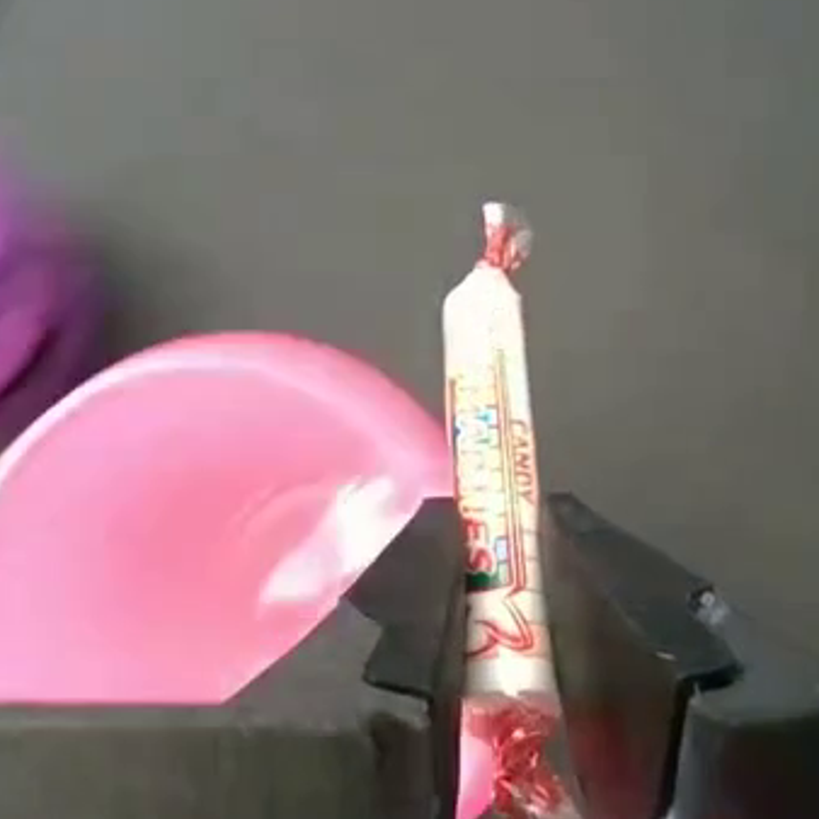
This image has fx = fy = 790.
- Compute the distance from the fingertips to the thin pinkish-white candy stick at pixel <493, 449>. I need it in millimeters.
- 13 mm.
